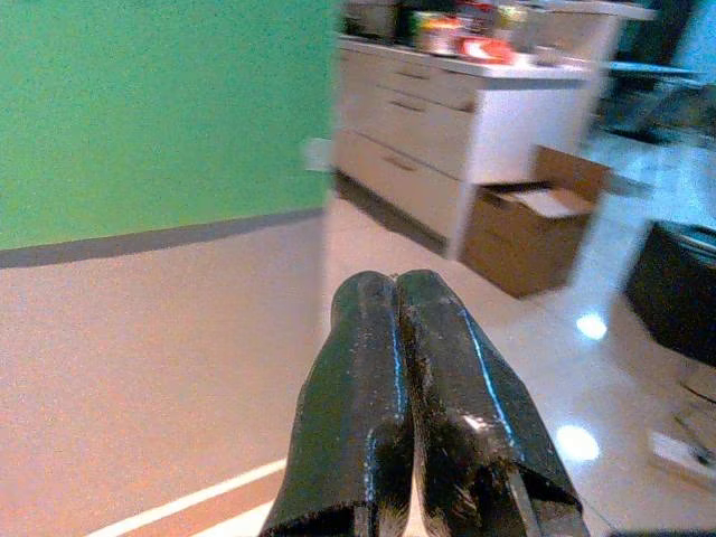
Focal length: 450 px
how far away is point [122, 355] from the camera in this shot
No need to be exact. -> Maybe 60cm.
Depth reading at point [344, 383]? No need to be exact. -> 6cm, roughly.
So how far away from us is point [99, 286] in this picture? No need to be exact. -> It's about 54cm away.
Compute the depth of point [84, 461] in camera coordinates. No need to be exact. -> Its depth is about 66cm.
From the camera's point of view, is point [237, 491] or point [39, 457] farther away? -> Point [237, 491] is the farther one.
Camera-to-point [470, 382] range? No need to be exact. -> Looks like 6cm.
